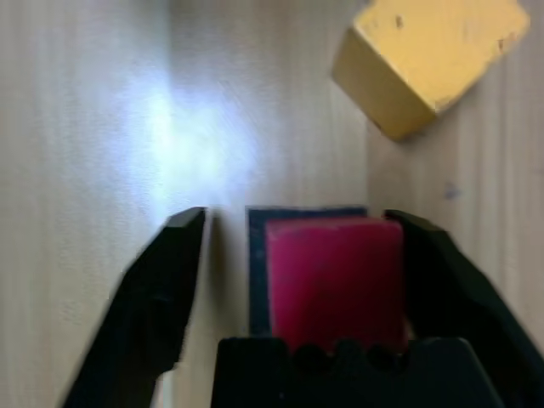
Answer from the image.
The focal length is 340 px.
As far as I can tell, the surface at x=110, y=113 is 0.142 m from the camera.
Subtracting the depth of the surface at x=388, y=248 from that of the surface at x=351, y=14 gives 0.037 m.
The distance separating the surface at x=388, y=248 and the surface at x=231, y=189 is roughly 0.068 m.
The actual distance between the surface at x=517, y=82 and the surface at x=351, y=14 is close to 0.077 m.
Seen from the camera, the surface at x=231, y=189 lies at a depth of 0.142 m.
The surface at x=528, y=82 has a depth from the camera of 0.143 m.
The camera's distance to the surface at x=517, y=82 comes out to 0.143 m.
